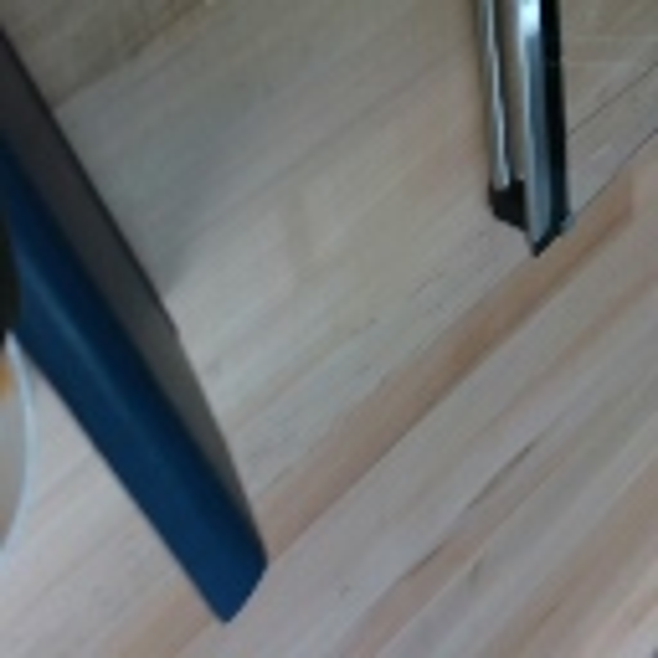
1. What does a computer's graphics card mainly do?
It renders images for display.
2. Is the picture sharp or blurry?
The picture is rather blurry, with little fine detail.
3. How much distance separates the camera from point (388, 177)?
About 12.7 inches
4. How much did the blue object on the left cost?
I can't tell its price from the photo.
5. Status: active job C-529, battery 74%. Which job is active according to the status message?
The active job is C-529.
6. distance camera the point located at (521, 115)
About 12.5 inches
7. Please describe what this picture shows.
A pale wood-grain surface with diagonal streaks is seen from above, with a long blue and dark grey piece on the left, part of a pale curved rim at the left edge, and a shiny metallic piece at the upper right.
